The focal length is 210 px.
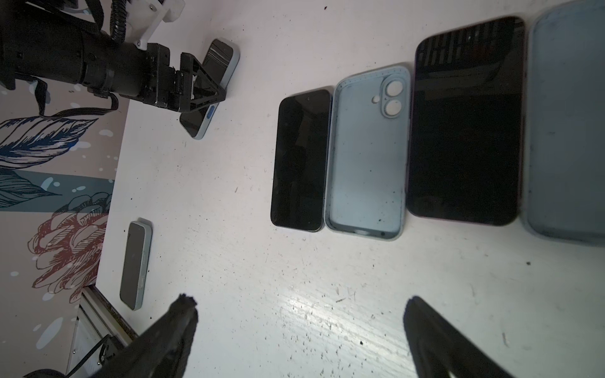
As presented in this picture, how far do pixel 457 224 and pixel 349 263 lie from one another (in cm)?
9.7

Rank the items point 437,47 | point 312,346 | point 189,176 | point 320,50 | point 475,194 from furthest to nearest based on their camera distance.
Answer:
point 189,176 > point 320,50 > point 312,346 > point 437,47 > point 475,194

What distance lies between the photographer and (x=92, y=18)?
0.720 feet

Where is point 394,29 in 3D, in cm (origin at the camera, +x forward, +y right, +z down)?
(21.2, 9.3, -14.6)

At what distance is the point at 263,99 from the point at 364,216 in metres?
0.20

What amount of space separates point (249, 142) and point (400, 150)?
195 millimetres

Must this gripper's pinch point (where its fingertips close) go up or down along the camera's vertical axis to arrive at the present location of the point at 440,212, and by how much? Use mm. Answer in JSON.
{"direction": "up", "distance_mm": 30}

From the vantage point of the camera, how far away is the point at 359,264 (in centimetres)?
20.4

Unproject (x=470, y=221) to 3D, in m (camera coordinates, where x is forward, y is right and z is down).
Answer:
(0.161, 0.128, 0.025)

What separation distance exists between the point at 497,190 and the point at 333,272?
150 mm

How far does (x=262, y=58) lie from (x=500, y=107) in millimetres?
276

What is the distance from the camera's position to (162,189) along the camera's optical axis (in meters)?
0.41

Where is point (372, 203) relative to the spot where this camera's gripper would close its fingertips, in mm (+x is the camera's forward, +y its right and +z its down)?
(109, 69, -34)

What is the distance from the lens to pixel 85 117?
521mm

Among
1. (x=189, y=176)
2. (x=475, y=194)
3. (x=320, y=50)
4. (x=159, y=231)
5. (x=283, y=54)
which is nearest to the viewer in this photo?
(x=475, y=194)

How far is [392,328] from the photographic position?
184mm

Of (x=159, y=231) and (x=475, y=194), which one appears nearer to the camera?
(x=475, y=194)

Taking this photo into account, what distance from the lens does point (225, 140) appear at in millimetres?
325

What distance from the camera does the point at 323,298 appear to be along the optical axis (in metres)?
0.22

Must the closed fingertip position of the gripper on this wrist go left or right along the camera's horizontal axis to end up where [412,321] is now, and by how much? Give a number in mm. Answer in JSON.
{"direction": "right", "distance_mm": 47}

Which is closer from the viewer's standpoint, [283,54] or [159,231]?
[283,54]

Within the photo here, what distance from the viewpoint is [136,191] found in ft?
1.50

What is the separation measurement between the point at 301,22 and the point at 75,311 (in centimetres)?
81.5

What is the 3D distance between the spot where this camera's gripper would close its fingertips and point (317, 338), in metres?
0.16

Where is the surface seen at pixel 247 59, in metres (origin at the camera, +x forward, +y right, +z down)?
(0.319, -0.081, -0.178)

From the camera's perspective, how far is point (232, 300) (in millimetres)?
283

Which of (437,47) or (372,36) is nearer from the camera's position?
(437,47)
